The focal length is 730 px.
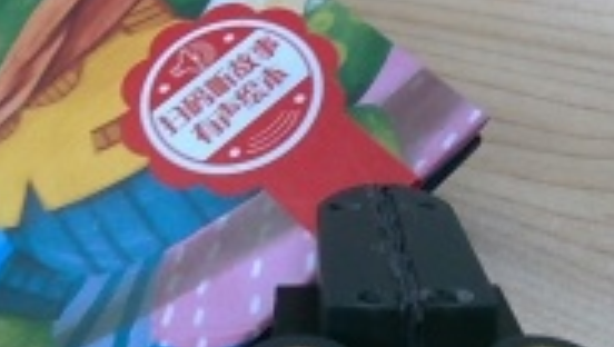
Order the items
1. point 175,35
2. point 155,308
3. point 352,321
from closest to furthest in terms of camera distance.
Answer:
point 352,321
point 155,308
point 175,35

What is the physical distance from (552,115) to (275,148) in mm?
71

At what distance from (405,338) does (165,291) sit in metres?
0.04

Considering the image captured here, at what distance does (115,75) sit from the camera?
0.370ft

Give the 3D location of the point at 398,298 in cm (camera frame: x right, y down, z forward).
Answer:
(0.9, 1.2, 7.1)

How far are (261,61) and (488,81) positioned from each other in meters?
0.06

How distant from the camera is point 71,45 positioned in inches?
4.67

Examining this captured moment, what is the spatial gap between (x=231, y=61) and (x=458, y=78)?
2.38 inches

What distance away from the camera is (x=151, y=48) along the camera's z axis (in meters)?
0.12

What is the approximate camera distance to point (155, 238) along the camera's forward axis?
0.315ft

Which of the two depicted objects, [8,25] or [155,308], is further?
[8,25]

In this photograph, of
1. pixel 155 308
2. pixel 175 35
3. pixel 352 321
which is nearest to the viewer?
pixel 352 321

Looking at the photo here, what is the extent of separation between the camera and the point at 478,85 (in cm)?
15.2

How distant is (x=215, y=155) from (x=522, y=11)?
9.0 cm

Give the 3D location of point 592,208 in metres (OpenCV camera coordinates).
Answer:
(0.053, 0.007, 0.135)

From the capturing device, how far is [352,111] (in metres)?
0.10

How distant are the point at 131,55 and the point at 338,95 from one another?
0.03 metres

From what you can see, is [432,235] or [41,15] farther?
[41,15]

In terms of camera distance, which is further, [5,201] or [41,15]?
[41,15]

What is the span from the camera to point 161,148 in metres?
0.10

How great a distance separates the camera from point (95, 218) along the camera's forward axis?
98 millimetres

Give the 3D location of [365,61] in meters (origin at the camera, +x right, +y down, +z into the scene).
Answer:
(0.009, -0.017, 0.109)

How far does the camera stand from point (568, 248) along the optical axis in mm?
132
